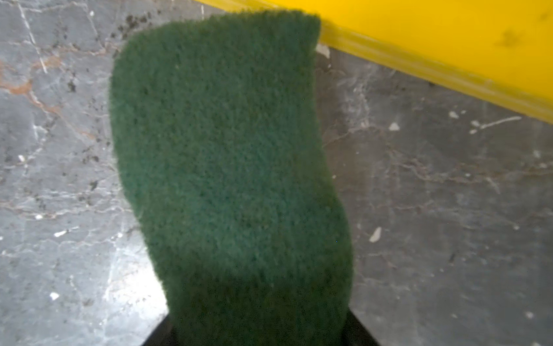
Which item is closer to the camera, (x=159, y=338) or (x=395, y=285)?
(x=159, y=338)

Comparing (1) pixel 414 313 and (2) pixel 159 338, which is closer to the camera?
(2) pixel 159 338

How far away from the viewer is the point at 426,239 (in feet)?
0.334

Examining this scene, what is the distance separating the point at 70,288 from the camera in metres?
0.090

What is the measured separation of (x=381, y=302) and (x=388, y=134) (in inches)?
2.74

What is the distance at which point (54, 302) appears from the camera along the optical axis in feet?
0.293

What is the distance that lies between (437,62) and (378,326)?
0.106m

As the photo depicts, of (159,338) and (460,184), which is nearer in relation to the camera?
(159,338)

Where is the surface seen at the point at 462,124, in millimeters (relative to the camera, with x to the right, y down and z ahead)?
(82, -20, 104)

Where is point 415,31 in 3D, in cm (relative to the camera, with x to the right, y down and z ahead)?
(5.4, -5.2, 9.3)

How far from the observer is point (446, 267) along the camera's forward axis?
0.102 m

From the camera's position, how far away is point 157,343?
6.4 centimetres

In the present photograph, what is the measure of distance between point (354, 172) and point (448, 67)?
52mm

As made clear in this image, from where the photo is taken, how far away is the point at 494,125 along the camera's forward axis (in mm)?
105

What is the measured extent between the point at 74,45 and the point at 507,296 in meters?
0.218

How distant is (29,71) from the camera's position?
0.092m

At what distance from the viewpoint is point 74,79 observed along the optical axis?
9.3 cm

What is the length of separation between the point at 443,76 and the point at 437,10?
0.077 feet

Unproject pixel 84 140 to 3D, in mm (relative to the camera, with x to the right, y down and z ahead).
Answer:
(-86, -14, 92)

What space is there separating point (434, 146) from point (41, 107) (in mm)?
175

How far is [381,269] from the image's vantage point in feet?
0.328
